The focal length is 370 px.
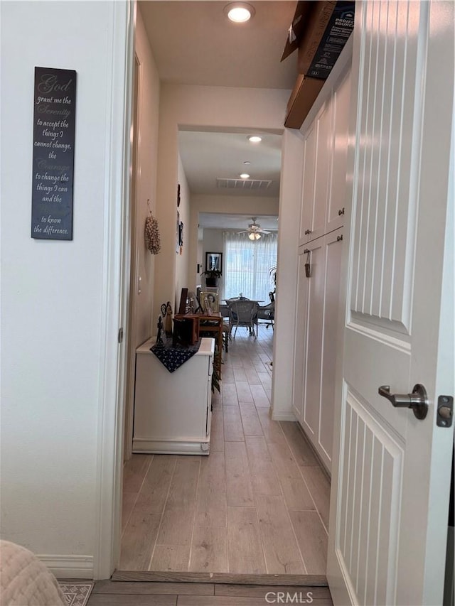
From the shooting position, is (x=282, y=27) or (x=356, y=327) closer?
(x=356, y=327)

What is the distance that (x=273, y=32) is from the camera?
226 cm

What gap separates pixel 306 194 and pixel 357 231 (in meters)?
1.70

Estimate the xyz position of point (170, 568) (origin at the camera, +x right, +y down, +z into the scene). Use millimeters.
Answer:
(-218, 1025, 1431)

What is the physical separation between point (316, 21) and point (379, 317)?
5.31ft

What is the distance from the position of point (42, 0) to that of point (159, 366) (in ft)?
5.98

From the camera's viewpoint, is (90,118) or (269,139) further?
(269,139)

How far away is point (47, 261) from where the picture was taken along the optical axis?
134cm

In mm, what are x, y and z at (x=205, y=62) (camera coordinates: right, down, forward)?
(-151, -1682, 2590)

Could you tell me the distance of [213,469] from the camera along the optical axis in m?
2.23

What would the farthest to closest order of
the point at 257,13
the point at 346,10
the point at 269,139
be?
the point at 269,139 > the point at 257,13 > the point at 346,10

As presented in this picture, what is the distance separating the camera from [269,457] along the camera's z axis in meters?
2.43

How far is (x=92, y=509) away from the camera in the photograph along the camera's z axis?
1.37 m

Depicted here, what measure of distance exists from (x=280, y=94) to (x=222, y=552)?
120 inches

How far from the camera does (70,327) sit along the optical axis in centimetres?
135

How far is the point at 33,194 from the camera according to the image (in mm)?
1311

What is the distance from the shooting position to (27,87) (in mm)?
1304

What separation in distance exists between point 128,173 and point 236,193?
5189 millimetres

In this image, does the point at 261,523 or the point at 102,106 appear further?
the point at 261,523

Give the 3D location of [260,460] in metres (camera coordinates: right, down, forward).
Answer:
(0.21, 1.01, 2.38)

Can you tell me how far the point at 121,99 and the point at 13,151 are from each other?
1.39ft

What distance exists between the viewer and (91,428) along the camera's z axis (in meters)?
1.37

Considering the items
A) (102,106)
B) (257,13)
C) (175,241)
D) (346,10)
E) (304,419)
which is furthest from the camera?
(175,241)
